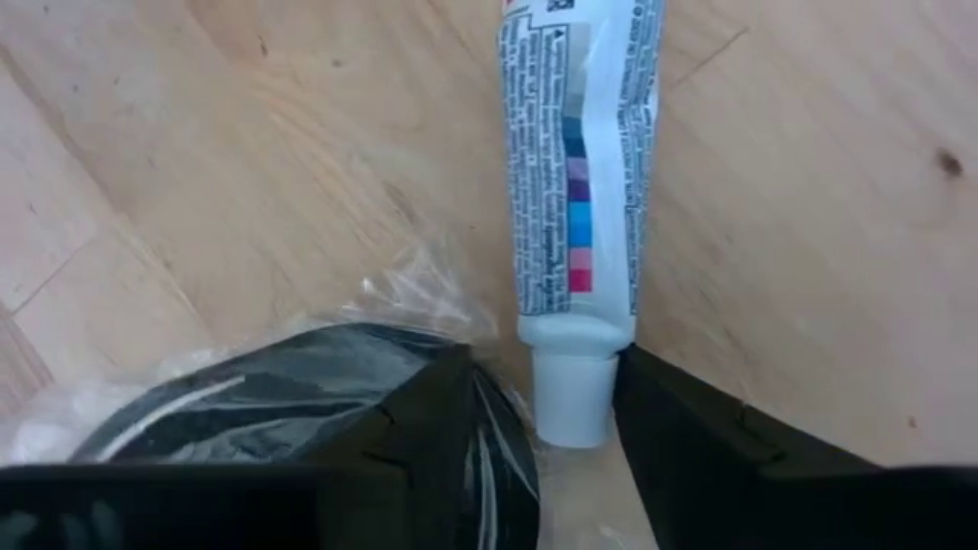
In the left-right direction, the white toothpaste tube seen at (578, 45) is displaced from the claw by 0.3 cm right.
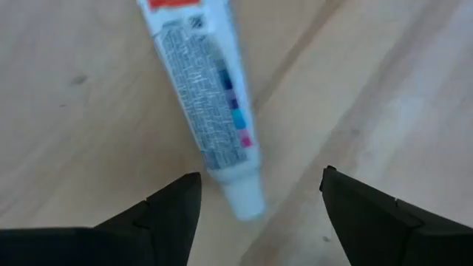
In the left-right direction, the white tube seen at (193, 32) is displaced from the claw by 2.8 cm left.
